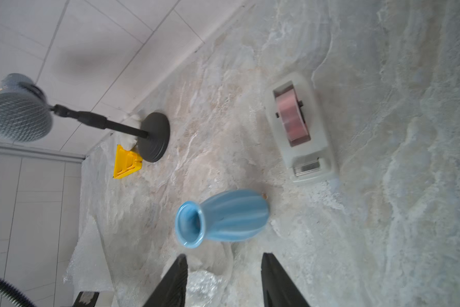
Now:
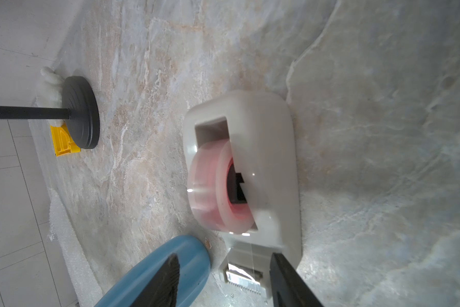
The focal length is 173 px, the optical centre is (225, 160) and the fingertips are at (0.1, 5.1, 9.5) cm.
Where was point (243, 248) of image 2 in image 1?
[300, 162]
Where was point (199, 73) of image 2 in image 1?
[258, 88]
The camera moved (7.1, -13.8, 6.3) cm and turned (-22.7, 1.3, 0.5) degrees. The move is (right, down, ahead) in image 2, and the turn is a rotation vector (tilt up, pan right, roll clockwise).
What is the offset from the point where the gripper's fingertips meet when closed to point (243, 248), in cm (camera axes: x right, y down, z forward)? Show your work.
Match in image 1: (300, 162)
Lens distortion: small
Corrected for the turn = (300, 162) rotated by (22.7, -1.3, -0.5) degrees = (301, 90)
Disparity in y = 90 - 248 = -158 px
Pixels from centre = 90 - 160 = -70 px
Depth = (focal length · move down - pixels from centre · move ahead) / disparity = (173 · (-13.8) - (-70) · 6.3) / (-158) = (-2387.4 - (-441)) / (-158) = -1946.4 / (-158) = 12.3 cm
Right of the camera ≈ 1.3 cm
Down from the camera ≈ 5.8 cm
From the fingertips = (right, down, depth) - fingertips = (1.3, 5.8, 12.3) - (0.1, 5.1, 9.5) = (1.2, 0.7, 2.8) cm
Would closing now pinch that exact spot? no
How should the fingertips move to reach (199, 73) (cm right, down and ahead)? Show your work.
Match in image 1: (258, 88)
Lens distortion: small
Corrected for the turn = (258, 88) rotated by (22.7, -1.3, -0.5) degrees = (262, -14)
Disparity in y = -14 - 73 = -87 px
Pixels from centre = -14 - 160 = -174 px
Depth = (focal length · move down - pixels from centre · move ahead) / disparity = (173 · (-13.8) - (-174) · 6.3) / (-87) = (-2387.4 - (-1096.2)) / (-87) = -1291.2 / (-87) = 14.8 cm
Right of the camera ≈ -2.2 cm
Down from the camera ≈ -7.0 cm
From the fingertips = (right, down, depth) - fingertips = (-2.2, -7.0, 14.8) - (0.1, 5.1, 9.5) = (-2.3, -12.1, 5.3) cm
Would closing now pinch that exact spot? no
